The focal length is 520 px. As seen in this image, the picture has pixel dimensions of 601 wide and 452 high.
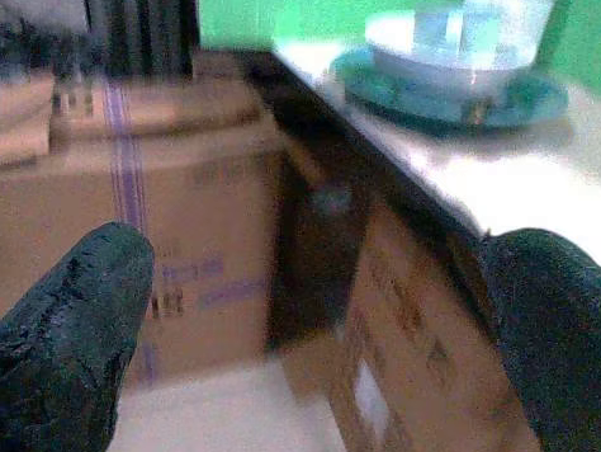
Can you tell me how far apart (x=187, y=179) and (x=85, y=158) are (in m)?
0.14

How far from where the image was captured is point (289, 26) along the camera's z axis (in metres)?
0.63

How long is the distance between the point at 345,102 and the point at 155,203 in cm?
38.9

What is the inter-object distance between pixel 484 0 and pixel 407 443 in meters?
0.55

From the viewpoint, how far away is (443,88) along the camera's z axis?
1.423 ft

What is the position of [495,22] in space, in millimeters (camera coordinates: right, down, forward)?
(168, -176, 444)

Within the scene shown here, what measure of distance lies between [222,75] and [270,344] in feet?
1.78

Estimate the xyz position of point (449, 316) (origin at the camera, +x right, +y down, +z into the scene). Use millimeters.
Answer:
(159, 97, 558)

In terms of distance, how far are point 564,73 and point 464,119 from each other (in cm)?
29.6

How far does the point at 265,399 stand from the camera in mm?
946

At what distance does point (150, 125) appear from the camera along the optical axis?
827 mm

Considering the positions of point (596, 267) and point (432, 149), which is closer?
point (596, 267)

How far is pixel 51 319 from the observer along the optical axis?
0.07 m

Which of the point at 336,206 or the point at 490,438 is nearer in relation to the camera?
the point at 490,438

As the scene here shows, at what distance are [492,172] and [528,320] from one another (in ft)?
1.10

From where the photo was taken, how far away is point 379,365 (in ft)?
2.40

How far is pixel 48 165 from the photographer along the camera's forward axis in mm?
691

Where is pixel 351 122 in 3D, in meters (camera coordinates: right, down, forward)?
(0.044, -0.089, 0.439)

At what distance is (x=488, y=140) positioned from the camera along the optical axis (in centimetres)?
44.9

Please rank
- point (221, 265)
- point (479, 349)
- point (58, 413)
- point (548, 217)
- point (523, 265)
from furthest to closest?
point (221, 265) > point (479, 349) > point (548, 217) > point (523, 265) > point (58, 413)

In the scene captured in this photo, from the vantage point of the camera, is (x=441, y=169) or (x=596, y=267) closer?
(x=596, y=267)

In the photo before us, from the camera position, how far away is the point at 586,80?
1.948 feet

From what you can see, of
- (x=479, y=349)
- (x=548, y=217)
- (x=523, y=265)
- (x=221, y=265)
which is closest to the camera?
(x=523, y=265)
